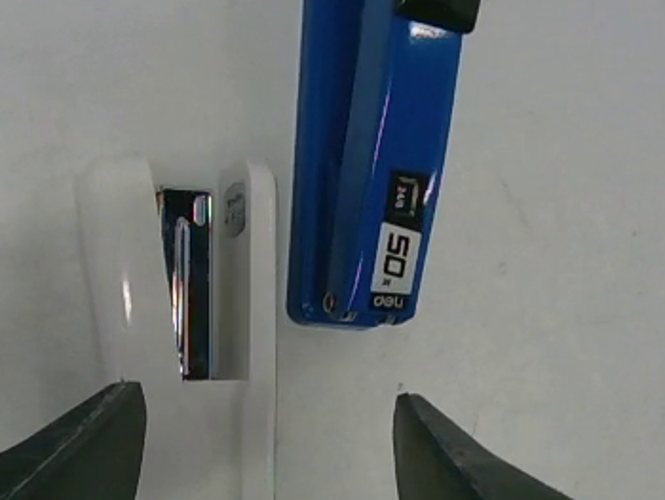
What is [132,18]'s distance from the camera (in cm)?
22.1

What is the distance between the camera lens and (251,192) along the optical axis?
202mm

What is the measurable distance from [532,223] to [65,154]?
0.542 feet

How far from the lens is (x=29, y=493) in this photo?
0.284ft

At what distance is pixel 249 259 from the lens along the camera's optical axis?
0.200 m

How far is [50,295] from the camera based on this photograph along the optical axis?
0.203 m

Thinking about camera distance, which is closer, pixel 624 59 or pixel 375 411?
pixel 375 411

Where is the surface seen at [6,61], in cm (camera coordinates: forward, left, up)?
(20.4, 8.9, 5.1)

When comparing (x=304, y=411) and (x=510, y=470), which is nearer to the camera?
(x=510, y=470)

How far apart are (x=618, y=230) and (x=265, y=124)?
150mm

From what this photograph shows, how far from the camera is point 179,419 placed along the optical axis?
0.189 metres

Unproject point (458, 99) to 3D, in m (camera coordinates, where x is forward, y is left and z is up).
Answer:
(0.270, -0.044, 0.052)

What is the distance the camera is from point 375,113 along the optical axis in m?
0.205

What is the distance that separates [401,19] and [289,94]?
0.050 m

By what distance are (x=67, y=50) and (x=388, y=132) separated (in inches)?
3.66

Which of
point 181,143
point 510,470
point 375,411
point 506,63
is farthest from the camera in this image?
point 506,63

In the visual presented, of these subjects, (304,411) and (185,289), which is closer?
(185,289)

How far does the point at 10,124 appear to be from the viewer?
0.665 feet

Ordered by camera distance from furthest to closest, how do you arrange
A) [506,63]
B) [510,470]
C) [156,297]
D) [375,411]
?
[506,63], [375,411], [156,297], [510,470]

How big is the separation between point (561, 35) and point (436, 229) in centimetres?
9.5

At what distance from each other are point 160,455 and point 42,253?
0.214 feet

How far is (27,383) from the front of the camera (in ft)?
0.649

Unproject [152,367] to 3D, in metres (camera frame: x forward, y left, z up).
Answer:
(0.187, 0.046, -0.030)
